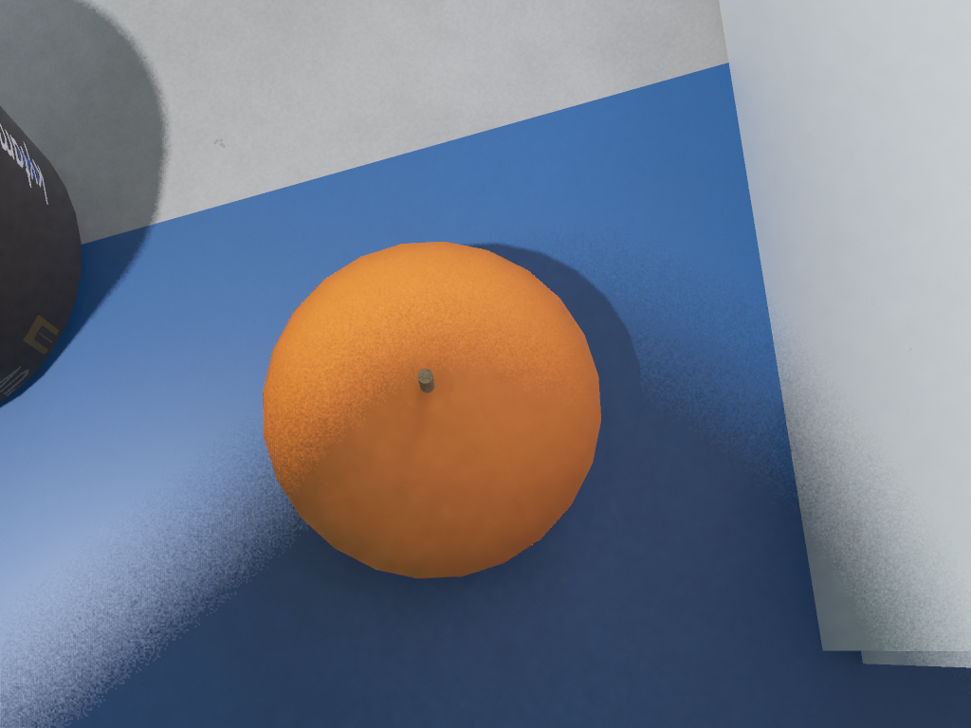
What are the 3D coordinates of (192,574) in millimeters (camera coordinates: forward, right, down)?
(336, -58, 42)

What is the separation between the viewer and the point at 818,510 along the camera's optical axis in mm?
321

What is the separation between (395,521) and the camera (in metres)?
0.29

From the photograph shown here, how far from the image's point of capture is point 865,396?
274 millimetres

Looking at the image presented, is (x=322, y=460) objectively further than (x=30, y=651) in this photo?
No

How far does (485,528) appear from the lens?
0.29m

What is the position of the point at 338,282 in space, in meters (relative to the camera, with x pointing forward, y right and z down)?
(0.300, -0.026, -0.015)

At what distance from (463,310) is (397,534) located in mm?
40

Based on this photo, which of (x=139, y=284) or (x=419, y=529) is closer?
(x=419, y=529)

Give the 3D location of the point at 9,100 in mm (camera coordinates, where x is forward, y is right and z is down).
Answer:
(353, -99, -55)

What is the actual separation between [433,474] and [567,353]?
3.3cm

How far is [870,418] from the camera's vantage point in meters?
0.27

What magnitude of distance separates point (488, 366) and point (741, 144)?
9.5 centimetres

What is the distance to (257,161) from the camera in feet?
1.15

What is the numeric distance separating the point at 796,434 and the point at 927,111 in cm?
12.1

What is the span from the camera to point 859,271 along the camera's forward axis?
0.27 meters

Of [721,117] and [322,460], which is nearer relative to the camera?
[322,460]

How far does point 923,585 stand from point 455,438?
80mm

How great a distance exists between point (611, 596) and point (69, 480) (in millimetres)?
111

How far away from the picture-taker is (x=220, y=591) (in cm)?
33.5

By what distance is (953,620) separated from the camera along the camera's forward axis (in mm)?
239
